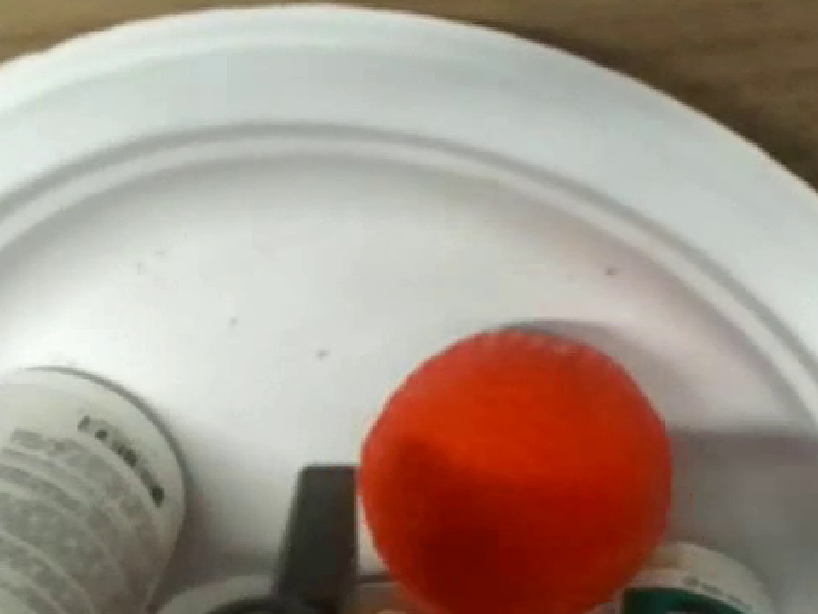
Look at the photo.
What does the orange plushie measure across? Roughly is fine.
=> 44 mm.
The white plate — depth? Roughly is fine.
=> 192 mm.
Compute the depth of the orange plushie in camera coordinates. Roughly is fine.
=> 170 mm.
